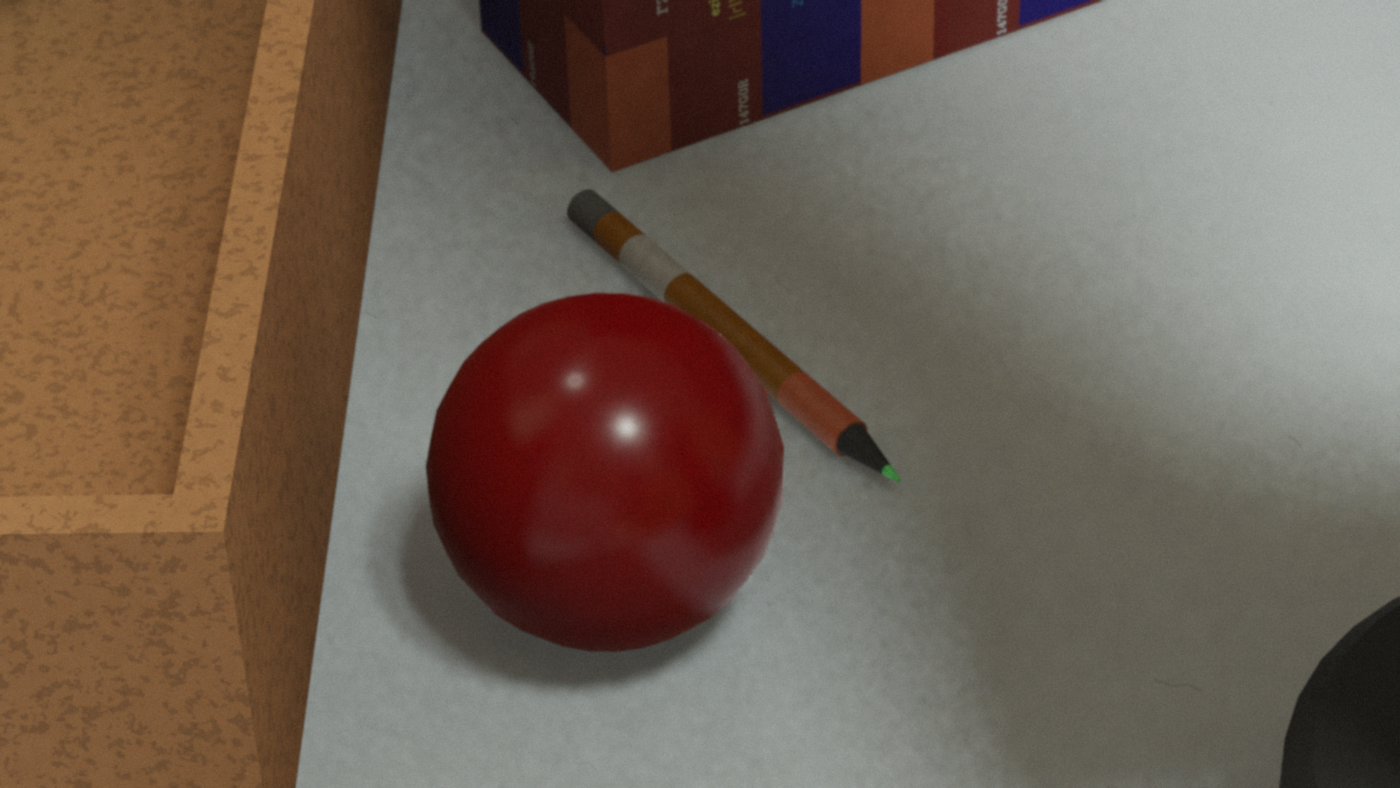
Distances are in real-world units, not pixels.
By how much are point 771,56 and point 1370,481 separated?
0.485 feet

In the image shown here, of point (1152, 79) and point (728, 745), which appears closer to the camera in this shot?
point (728, 745)

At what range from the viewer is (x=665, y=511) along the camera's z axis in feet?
1.73

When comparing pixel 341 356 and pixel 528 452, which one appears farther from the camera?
pixel 341 356

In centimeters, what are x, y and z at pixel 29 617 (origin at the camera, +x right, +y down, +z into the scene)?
(-9.3, 3.1, 48.6)

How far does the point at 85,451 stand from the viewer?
0.60m

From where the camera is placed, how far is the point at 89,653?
0.49 meters

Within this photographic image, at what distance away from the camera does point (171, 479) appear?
0.59m

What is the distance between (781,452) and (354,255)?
0.365 ft

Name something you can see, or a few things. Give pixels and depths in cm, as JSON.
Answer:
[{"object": "ball", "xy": [605, 471], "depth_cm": 52.5}]

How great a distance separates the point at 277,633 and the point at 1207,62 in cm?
25.0

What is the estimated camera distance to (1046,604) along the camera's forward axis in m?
0.57

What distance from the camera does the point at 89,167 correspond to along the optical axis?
0.66 meters

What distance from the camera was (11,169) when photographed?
26.10 inches

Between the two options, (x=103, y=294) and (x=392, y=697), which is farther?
(x=103, y=294)

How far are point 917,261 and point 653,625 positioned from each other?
0.412 feet

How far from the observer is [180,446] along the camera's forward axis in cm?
60.0

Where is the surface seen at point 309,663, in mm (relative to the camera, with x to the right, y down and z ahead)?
(-62, 43, 559)
